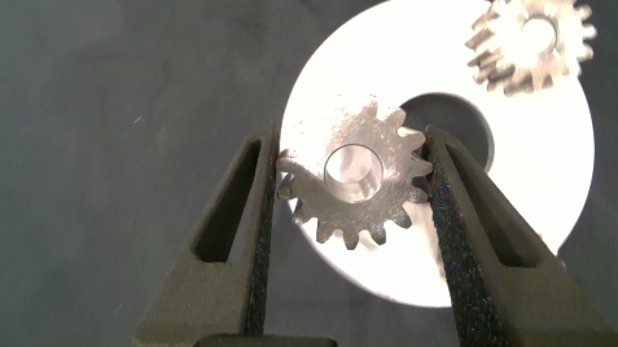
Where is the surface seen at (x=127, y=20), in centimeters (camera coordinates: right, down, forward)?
(-8.7, -7.4, 19.9)

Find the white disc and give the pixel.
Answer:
(522, 197)

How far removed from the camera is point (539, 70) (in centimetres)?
16.2

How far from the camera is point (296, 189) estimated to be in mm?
110

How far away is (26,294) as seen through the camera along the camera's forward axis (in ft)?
0.67

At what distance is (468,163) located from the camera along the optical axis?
0.10 metres

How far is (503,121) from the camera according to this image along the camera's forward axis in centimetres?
19.0

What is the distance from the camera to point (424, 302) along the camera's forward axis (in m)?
0.19

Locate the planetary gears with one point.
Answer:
(354, 172)

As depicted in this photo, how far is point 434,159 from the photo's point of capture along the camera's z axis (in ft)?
0.35

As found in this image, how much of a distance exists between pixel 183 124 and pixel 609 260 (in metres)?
0.21

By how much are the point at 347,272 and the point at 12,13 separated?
0.20m

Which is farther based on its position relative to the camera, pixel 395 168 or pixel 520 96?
pixel 520 96

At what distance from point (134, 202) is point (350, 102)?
137mm

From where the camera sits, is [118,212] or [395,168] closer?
[395,168]

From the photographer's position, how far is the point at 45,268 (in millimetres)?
204

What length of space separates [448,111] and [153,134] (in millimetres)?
140

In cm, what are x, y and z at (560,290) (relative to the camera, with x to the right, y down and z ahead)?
(4.4, 2.0, 7.3)
